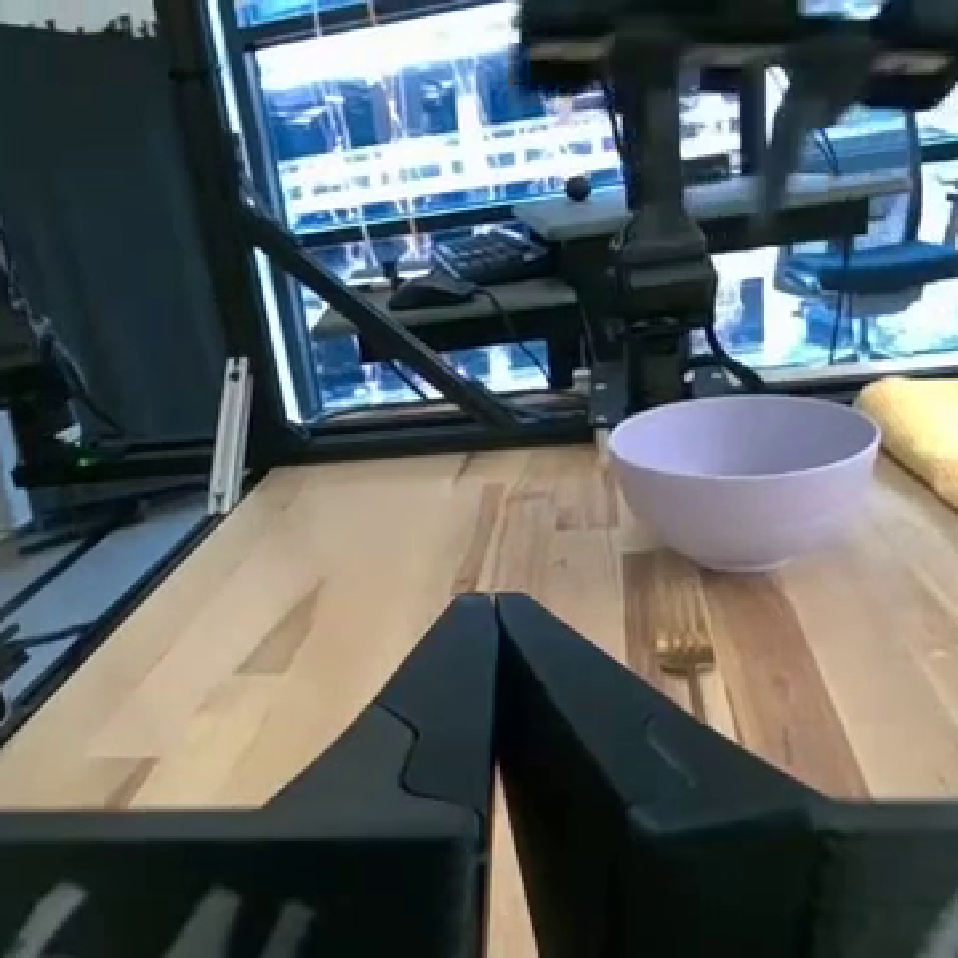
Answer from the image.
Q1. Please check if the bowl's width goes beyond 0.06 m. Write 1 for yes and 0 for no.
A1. 1

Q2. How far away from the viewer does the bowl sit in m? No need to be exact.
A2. 0.56

